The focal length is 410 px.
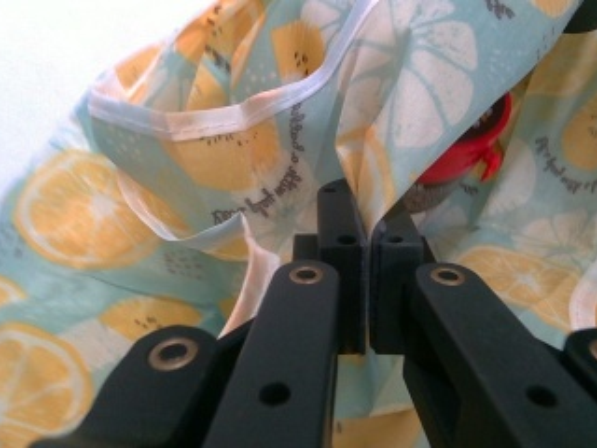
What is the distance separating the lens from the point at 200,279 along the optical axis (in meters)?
0.139

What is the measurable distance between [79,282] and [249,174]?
0.240 ft

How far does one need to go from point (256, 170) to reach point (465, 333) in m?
0.077

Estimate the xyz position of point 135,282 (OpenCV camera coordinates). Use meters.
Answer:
(-0.055, 0.020, 0.141)

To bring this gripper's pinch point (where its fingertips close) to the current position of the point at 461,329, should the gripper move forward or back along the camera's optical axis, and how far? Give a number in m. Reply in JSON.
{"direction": "back", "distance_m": 0.048}

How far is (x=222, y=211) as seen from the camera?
12.5cm

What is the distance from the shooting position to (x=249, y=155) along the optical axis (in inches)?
4.54

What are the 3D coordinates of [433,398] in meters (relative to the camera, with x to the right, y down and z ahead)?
(0.023, 0.030, 0.068)

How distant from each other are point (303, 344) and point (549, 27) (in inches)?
3.61

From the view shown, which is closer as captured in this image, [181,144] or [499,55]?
[499,55]

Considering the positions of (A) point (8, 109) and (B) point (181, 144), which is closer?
(B) point (181, 144)

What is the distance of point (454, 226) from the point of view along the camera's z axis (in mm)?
176

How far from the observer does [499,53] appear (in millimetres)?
89

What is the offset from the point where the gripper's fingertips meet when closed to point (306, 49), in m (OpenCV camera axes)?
(-0.010, -0.046, 0.009)

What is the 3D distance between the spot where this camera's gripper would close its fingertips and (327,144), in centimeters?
1.9

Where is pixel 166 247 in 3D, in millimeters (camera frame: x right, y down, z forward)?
(-45, 8, 143)

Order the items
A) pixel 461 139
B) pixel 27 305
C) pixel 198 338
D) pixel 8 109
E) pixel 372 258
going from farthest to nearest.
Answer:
1. pixel 8 109
2. pixel 27 305
3. pixel 461 139
4. pixel 372 258
5. pixel 198 338

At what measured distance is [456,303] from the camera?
0.066 metres

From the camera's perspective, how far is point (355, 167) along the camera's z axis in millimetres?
104

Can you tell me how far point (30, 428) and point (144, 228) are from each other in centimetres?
6.6

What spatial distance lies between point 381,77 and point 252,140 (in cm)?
3.8

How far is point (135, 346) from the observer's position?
0.207 ft

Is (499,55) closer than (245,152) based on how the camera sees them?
Yes

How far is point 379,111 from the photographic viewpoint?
100 millimetres

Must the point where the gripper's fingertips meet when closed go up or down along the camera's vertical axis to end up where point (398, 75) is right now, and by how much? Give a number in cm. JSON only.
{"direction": "up", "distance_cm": 3.1}

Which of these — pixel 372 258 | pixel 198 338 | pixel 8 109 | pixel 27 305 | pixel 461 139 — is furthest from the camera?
pixel 8 109

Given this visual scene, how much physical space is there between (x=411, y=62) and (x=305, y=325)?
65 millimetres
